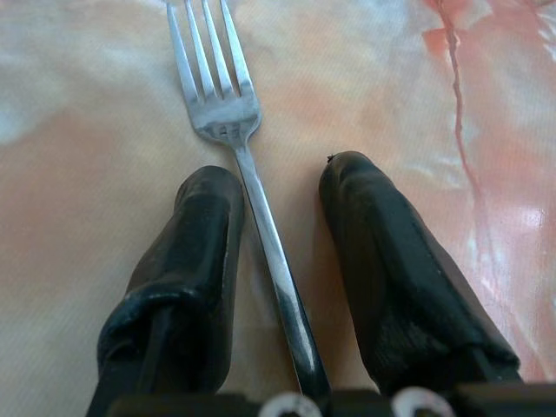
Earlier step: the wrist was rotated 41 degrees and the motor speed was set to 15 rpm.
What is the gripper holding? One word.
nothing

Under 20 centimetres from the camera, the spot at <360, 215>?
Yes.

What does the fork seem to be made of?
shiny metal

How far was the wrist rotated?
41 degrees

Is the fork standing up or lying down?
lying down

